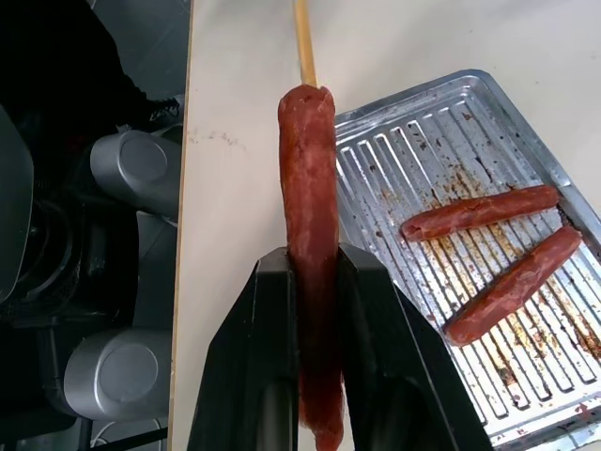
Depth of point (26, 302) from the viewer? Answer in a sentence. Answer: Seen from the camera, point (26, 302) lies at a depth of 32.0 centimetres.
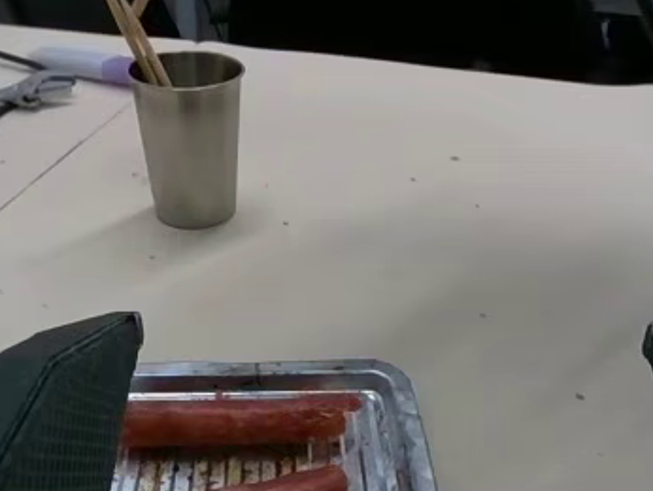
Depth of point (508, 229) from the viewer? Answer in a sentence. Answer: Seen from the camera, point (508, 229) lies at a depth of 43.7 centimetres.
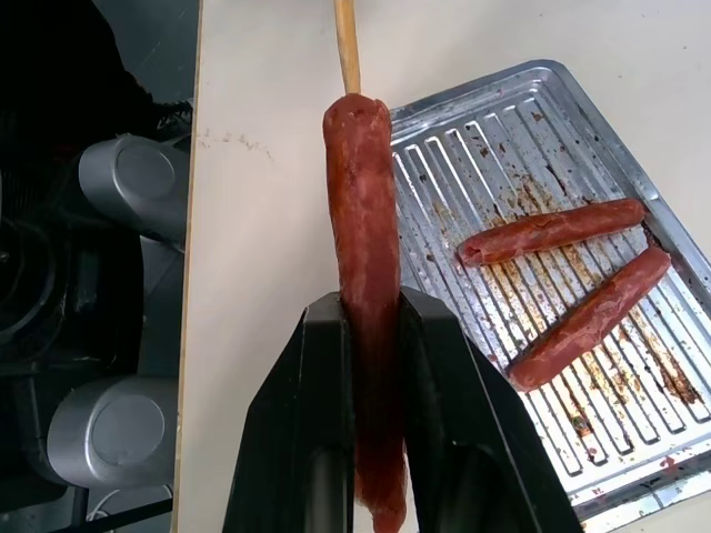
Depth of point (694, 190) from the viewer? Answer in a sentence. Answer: Seen from the camera, point (694, 190) lies at a depth of 22.4 centimetres.
